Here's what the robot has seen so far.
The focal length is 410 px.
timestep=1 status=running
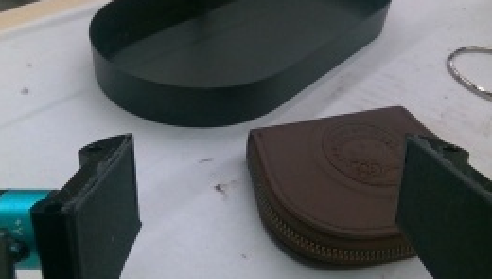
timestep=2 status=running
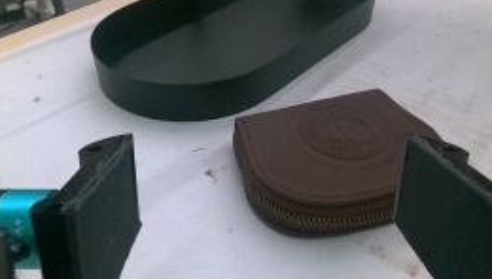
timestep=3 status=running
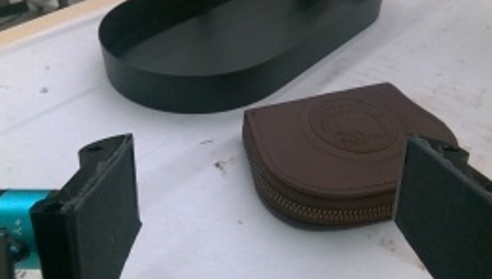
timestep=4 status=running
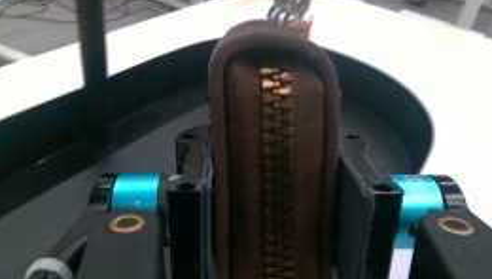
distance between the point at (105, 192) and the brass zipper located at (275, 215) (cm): 3.7
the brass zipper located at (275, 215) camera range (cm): 9.0
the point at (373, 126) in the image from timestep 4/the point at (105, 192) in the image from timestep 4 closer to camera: point at (105, 192) in the image from timestep 4
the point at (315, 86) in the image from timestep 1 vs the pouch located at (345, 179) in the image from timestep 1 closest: pouch located at (345, 179) in the image from timestep 1
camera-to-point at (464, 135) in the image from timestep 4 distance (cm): 26.6
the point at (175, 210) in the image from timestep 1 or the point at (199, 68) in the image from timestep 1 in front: point at (175, 210) in the image from timestep 1
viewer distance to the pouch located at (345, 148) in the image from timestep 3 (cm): 21.2
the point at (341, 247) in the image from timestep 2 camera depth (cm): 20.2
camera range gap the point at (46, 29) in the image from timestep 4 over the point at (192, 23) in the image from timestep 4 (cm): 133.9
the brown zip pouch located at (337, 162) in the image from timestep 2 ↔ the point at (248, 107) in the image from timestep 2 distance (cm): 9.8
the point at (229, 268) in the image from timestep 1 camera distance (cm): 18.3
